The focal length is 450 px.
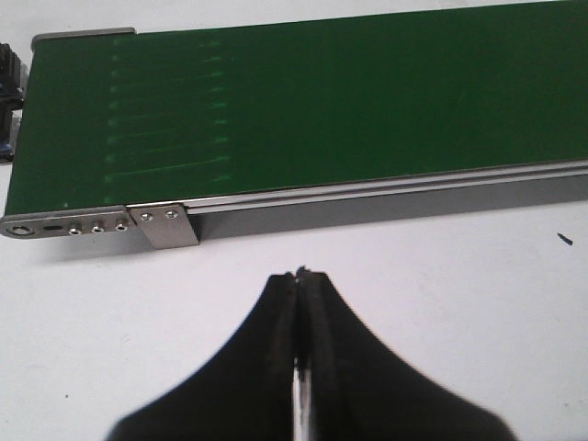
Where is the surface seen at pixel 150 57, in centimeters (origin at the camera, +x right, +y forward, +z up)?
(-11.0, 34.8, 11.0)

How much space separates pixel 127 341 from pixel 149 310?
25 millimetres

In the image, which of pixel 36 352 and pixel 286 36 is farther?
pixel 286 36

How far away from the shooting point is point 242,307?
0.333 meters

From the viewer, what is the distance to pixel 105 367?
312 mm

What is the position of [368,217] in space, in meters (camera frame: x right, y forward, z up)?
(0.061, 0.370, -0.012)

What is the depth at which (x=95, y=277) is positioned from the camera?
341 mm

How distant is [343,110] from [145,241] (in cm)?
18.2

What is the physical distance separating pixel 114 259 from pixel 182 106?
0.420 feet

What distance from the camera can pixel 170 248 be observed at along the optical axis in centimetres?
35.2

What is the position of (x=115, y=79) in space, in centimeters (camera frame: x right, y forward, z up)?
(-13.3, 33.8, 9.1)

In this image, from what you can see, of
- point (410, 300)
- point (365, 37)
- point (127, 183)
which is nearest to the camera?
point (127, 183)

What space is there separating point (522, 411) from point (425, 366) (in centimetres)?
6.7

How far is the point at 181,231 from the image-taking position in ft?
1.065

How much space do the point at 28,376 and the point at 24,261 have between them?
0.085 m

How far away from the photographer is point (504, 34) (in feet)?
1.197

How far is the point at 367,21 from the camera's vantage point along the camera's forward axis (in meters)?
0.369

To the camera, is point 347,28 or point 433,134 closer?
point 433,134

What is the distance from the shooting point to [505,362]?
1.052 ft

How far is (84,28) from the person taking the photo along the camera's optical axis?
17.95 inches

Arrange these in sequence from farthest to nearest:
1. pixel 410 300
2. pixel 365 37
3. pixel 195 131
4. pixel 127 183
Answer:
pixel 365 37 → pixel 410 300 → pixel 195 131 → pixel 127 183

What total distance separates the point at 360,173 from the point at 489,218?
13.7cm

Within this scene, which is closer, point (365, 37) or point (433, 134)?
point (433, 134)
